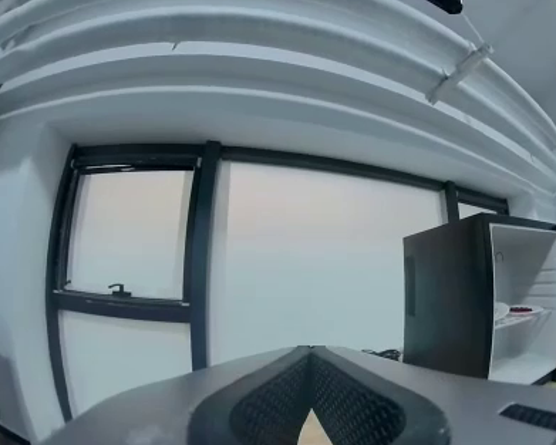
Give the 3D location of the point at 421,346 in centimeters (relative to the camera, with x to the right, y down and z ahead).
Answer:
(42.1, 36.6, 49.1)

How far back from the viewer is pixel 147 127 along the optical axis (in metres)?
1.02

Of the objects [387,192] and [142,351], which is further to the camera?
[387,192]

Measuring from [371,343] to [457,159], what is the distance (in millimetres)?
1283

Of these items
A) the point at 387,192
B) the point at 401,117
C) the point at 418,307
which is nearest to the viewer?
the point at 418,307

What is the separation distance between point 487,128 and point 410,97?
725mm

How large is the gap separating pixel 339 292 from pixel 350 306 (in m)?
0.11

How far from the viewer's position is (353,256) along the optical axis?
3.852 feet

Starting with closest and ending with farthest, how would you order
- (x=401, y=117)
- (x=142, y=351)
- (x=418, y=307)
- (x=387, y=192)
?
1. (x=418, y=307)
2. (x=142, y=351)
3. (x=401, y=117)
4. (x=387, y=192)

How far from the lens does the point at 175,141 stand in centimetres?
114.8

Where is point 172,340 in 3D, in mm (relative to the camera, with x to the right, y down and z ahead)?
(-535, 570, 933)

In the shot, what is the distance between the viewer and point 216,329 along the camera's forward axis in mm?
1012

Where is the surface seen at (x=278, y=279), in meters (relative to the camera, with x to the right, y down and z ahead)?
(-0.003, 0.298, 1.101)

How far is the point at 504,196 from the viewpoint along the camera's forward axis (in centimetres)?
140.2

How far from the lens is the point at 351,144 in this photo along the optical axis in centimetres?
110.6

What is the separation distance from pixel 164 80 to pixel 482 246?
1.36 meters

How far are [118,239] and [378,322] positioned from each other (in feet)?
5.02

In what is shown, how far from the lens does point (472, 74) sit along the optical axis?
0.69 meters

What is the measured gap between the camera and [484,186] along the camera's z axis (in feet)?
4.33

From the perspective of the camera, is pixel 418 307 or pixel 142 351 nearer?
pixel 418 307

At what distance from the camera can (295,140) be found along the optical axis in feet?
3.66

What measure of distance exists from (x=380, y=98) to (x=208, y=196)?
3.443ft

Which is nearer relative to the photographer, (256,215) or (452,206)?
(256,215)
